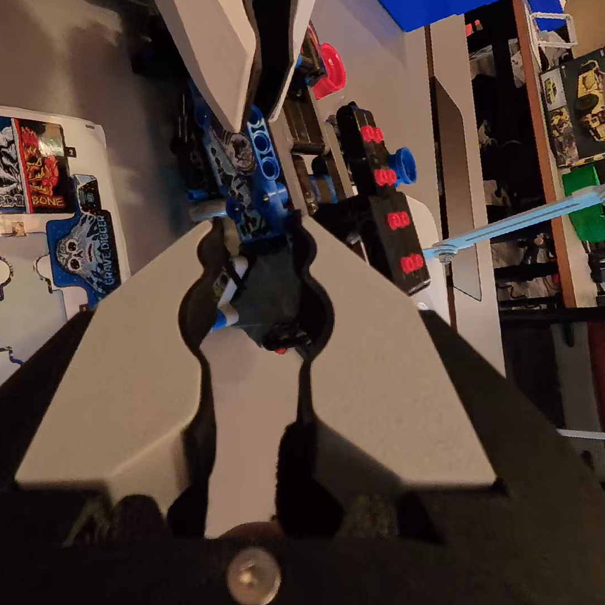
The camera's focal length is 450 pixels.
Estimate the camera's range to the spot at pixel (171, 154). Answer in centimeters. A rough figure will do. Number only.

19

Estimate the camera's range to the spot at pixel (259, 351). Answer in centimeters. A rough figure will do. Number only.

23

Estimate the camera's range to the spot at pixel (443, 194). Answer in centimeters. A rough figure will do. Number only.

50

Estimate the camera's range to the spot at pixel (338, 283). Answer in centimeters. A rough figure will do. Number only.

10

